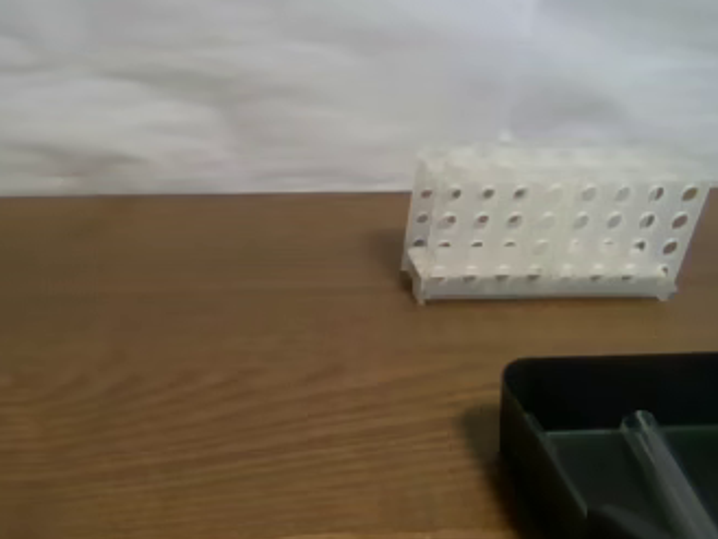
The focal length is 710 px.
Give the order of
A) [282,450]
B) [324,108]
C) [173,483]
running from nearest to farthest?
[173,483], [282,450], [324,108]

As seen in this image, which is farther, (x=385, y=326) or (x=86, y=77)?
(x=86, y=77)

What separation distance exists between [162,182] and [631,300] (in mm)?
384

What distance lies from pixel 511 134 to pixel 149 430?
443 mm

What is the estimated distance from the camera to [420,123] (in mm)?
643

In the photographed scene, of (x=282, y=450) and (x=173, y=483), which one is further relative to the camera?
(x=282, y=450)

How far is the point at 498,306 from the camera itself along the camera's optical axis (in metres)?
0.505

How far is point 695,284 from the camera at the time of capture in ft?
1.845

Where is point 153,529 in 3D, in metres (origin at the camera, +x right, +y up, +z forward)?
(-0.091, -0.117, 0.302)

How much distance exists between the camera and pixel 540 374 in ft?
1.230

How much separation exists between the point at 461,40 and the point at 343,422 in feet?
1.206

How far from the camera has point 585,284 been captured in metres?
0.519

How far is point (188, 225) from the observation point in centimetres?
57.1

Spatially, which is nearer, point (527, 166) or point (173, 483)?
point (173, 483)

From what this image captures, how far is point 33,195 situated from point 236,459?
0.376 m

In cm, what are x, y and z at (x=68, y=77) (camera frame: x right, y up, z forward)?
(-23.9, 15.9, 55.4)

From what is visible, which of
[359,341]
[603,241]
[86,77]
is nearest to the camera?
[359,341]

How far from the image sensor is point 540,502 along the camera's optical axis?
1.083 feet

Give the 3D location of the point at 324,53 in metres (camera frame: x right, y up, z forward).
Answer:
(-0.031, 0.178, 0.592)

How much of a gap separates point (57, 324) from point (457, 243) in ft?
0.872

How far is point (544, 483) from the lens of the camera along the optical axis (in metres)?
0.326

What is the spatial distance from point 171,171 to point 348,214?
16.1 centimetres

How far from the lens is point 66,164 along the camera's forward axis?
58.9 cm
